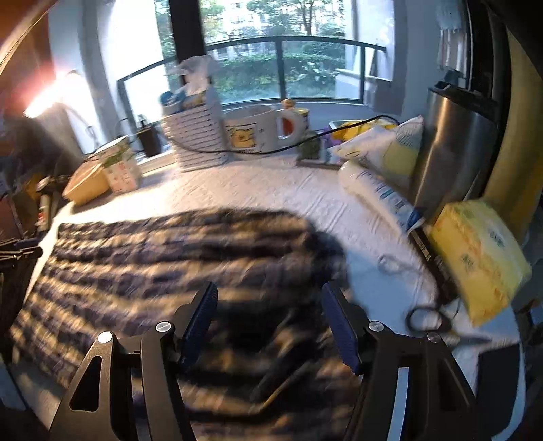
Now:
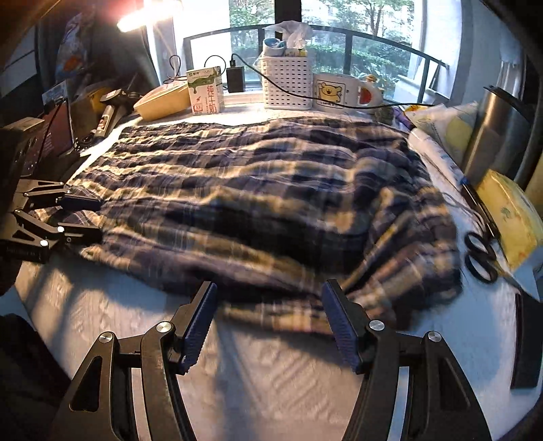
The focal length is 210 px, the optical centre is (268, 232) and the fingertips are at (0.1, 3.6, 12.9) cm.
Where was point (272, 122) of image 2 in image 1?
[168, 226]
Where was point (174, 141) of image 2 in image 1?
[95, 252]
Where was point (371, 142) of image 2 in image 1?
[272, 238]
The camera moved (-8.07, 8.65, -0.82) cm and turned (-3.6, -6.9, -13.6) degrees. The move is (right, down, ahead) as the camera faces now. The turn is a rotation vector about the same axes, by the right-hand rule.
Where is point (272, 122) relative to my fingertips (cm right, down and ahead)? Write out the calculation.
Match in image 1: (168, 226)
Lens distortion: too large to triangulate
Depth by eye ≈ 21.7 cm
Right of the camera ≈ 0.4 cm
Down from the camera ≈ -12.7 cm
Offset = (right, down, depth) - fingertips = (0.4, -12.7, 21.7) - (0.1, 3.6, 12.9) = (0.3, -16.3, 8.8) cm
Between the fingers? no
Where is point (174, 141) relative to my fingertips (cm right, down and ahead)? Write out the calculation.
Match in image 1: (95, 252)
Lens distortion: too large to triangulate
Depth by eye ≈ 25.2 cm
Right of the camera ≈ -13.3 cm
Down from the camera ≈ -12.8 cm
Offset = (right, down, depth) - fingertips = (-13.3, -12.8, 25.2) - (0.1, 3.6, 12.9) = (-13.4, -16.4, 12.3) cm
Between the fingers? no
